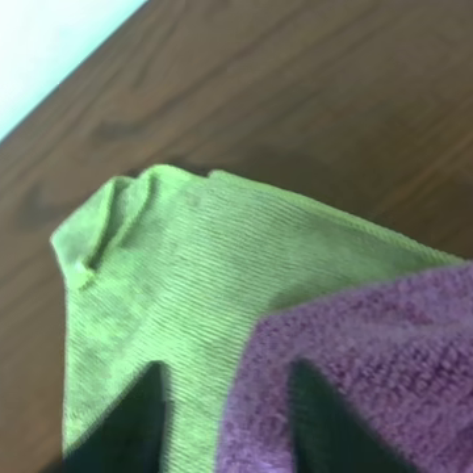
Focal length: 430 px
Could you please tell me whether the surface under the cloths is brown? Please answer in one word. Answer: Yes
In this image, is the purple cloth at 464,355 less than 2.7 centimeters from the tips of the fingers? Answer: No
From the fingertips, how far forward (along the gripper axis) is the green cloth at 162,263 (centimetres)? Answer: About 10.1 centimeters
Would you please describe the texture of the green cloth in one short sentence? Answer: It has a finely ribbed texture with thin lines running across it.
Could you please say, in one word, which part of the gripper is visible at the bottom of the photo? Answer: Fingers
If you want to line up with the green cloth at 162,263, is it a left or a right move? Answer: Left
